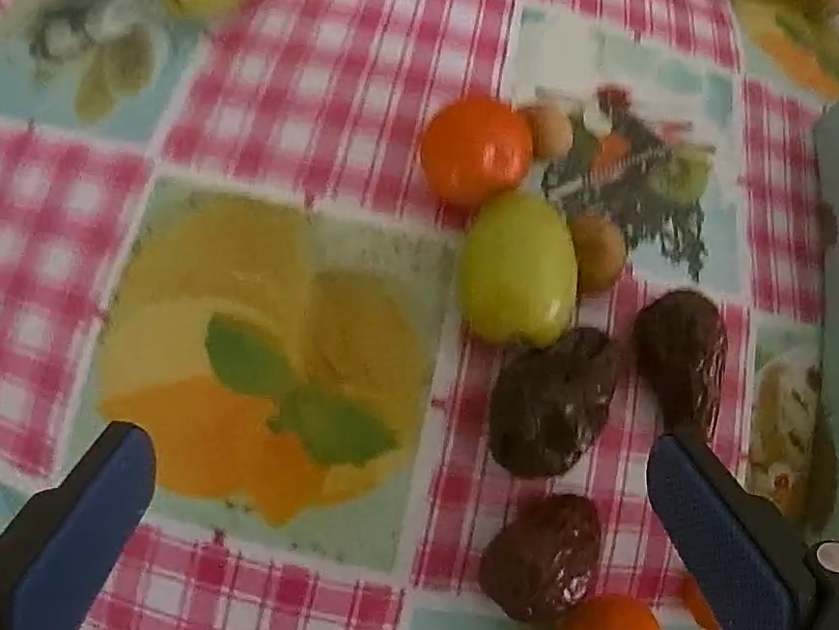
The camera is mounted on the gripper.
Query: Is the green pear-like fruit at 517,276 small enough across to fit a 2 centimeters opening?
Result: No.
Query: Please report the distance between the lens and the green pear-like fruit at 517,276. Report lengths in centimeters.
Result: 17.5 centimeters.
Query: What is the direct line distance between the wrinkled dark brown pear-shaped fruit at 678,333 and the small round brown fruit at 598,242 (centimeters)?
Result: 4.2 centimeters.
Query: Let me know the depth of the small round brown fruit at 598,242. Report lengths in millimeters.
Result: 194 millimeters.
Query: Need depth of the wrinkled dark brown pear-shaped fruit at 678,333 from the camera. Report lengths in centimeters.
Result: 18.1 centimeters.
